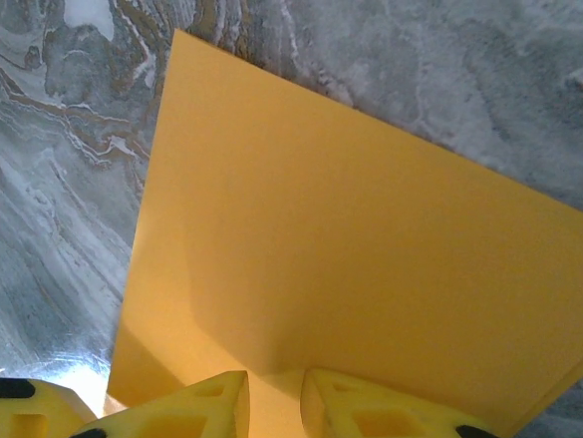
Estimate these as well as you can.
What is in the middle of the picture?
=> A flat yellow-orange sheet, like paper
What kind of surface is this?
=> Grey marble-patterned surface
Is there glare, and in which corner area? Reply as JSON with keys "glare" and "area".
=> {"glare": true, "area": "lower left"}
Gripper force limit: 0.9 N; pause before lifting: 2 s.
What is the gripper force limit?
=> The gripper force limit is 0.9 N.
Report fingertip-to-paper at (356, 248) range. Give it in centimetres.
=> I'd put it at 4.0 centimeters.
